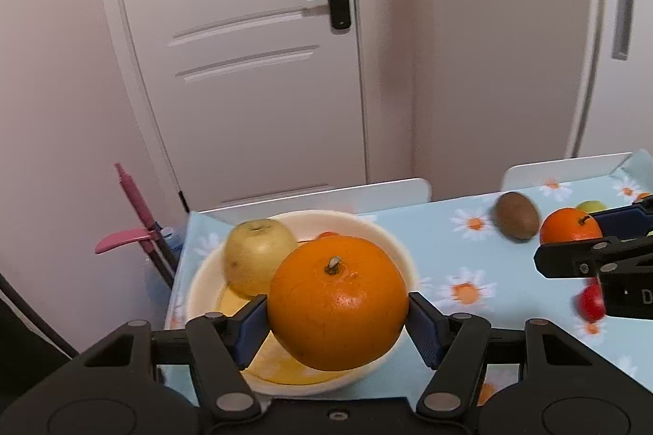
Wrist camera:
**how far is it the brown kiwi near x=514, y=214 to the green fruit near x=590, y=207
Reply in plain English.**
9.3 centimetres or so.

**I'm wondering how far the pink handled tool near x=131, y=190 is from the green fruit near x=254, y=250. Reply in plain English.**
They're about 28.0 centimetres apart.

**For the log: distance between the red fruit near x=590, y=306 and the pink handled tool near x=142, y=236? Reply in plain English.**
It's about 59.0 centimetres.

